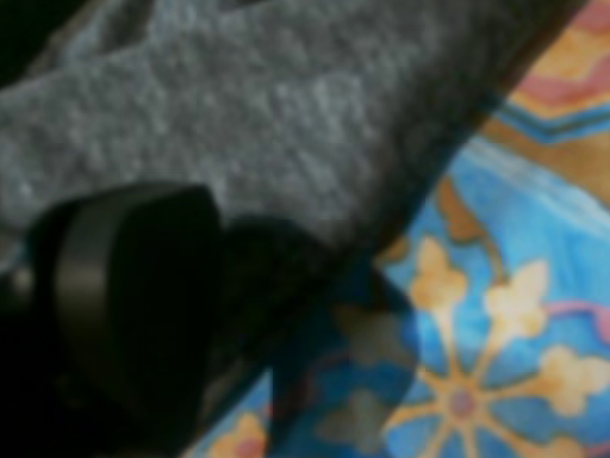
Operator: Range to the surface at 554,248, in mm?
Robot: 124 millimetres.
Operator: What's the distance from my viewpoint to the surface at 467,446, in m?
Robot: 0.122 metres.
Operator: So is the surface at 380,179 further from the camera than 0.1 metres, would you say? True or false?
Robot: True.
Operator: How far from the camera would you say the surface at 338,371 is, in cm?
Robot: 13.6 centimetres.
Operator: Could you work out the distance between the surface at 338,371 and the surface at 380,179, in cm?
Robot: 4.1 centimetres.
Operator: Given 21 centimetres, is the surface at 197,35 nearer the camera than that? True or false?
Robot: True.
